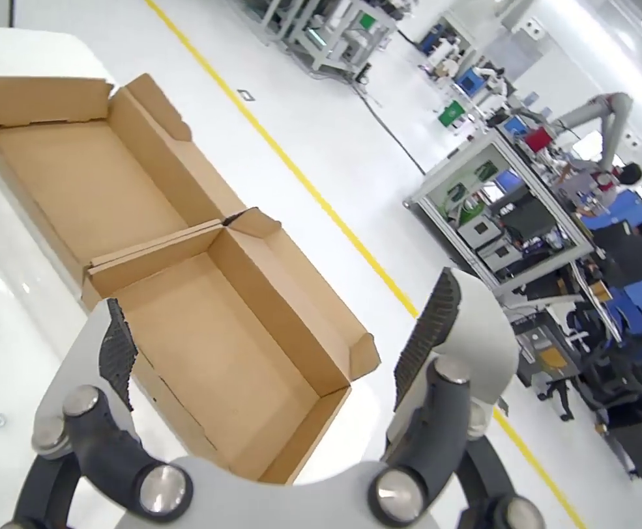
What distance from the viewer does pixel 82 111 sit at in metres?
0.482

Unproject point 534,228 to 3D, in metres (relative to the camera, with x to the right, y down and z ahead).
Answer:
(2.077, -0.354, 3.229)

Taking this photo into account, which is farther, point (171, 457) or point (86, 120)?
point (86, 120)

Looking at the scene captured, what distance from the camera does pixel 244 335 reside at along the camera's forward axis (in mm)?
469

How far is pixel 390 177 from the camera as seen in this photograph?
3252 mm

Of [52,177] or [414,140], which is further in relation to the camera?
[414,140]

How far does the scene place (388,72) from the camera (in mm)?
5498

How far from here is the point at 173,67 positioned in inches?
78.87

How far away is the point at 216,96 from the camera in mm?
2132

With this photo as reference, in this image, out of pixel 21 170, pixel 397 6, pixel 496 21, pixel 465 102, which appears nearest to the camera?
pixel 21 170

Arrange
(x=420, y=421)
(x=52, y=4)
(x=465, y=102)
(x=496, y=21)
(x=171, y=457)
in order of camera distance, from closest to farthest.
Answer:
(x=420, y=421) < (x=171, y=457) < (x=52, y=4) < (x=496, y=21) < (x=465, y=102)

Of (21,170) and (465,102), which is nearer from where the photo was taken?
(21,170)

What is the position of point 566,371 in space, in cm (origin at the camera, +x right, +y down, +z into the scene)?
(202.8, 88.8, 266.3)

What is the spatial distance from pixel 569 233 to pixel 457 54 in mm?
5220

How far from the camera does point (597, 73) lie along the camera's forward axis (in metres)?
4.783

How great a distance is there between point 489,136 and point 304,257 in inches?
105.14

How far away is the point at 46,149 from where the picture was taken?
0.422 m

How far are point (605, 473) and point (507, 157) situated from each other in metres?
3.058

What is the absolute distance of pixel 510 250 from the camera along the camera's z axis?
2.986 m

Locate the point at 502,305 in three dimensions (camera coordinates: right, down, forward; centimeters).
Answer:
(168.4, 39.2, 306.5)

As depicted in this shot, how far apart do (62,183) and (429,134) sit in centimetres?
537.5

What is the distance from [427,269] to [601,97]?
2014 millimetres

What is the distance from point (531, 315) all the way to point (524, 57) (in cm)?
497.1
